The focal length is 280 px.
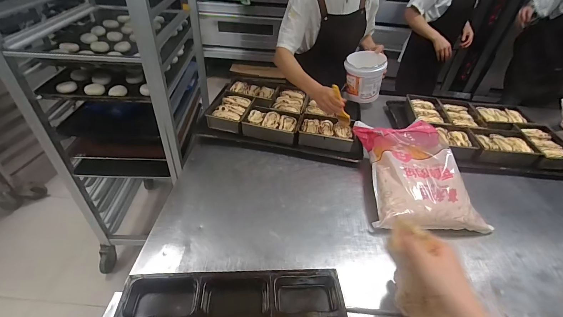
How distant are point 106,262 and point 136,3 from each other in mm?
1220

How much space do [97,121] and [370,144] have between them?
1070 millimetres

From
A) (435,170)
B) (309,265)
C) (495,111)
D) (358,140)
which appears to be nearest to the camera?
(309,265)

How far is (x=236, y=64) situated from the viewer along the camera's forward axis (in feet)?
9.11

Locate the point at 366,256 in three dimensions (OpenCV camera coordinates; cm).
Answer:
(20.5, 23.6, 66.4)

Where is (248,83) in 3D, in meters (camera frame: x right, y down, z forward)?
(-0.137, -0.315, 1.161)

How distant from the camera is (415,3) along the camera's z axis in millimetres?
1497

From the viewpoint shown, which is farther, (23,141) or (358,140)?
(23,141)

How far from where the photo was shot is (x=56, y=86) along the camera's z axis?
36.16 inches

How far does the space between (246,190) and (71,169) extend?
0.76m

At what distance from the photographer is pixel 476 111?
1.09m

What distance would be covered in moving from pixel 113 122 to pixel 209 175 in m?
0.65

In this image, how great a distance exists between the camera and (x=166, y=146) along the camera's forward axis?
97.0cm

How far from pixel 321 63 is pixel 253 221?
0.88 m

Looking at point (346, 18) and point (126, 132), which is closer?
point (346, 18)

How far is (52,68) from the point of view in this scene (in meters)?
0.92

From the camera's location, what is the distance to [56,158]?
3.337 ft

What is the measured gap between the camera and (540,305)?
2.004 feet

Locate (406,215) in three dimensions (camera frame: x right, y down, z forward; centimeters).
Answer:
(31.2, 14.2, 68.7)

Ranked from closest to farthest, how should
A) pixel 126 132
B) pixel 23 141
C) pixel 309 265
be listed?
pixel 309 265 < pixel 126 132 < pixel 23 141

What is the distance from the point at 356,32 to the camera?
3.803 ft

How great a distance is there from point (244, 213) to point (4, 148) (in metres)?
1.58

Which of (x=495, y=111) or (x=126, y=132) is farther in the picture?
(x=126, y=132)
